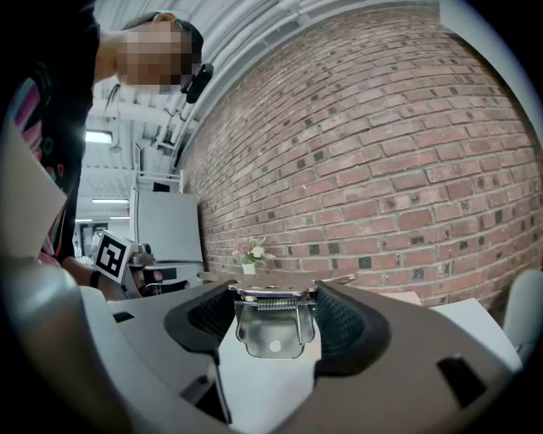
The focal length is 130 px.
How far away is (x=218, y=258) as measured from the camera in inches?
39.09

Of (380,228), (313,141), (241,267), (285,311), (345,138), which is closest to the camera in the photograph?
(285,311)

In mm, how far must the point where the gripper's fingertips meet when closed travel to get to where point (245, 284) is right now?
22

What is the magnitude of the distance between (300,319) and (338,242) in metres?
0.416

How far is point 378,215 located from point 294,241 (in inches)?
13.29

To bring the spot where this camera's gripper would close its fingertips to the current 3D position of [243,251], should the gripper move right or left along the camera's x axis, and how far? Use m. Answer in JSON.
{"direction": "left", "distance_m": 0.115}

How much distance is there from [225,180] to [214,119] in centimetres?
86.9

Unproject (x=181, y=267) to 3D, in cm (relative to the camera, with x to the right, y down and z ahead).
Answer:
(-76.7, 41.5, 88.2)

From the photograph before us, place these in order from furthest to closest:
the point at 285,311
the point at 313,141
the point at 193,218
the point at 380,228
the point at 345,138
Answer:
the point at 193,218, the point at 313,141, the point at 345,138, the point at 380,228, the point at 285,311

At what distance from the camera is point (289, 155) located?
55.3cm

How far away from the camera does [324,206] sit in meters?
0.464

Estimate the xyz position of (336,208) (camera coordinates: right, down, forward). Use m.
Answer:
(0.230, -0.035, 0.438)

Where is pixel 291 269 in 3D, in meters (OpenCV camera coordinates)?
(0.081, 0.236, 0.556)

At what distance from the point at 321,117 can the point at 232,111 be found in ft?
2.788

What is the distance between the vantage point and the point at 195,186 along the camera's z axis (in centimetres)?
133.1

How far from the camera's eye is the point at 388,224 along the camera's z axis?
32.9cm

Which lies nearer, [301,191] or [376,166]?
[376,166]

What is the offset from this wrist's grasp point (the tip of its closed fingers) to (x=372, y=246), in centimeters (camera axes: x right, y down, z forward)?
(33.7, 4.3, 25.4)

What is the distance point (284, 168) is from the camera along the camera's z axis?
572mm

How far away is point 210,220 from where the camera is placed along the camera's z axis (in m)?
1.061

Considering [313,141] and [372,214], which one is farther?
[313,141]

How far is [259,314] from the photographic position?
8.2cm

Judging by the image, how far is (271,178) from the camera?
621mm

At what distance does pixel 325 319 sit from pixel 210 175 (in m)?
1.254

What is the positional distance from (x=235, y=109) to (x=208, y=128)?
0.558 metres

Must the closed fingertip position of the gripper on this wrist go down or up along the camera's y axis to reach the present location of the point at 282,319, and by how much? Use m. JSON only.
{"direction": "down", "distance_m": 0.023}

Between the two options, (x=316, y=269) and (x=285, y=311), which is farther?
(x=316, y=269)
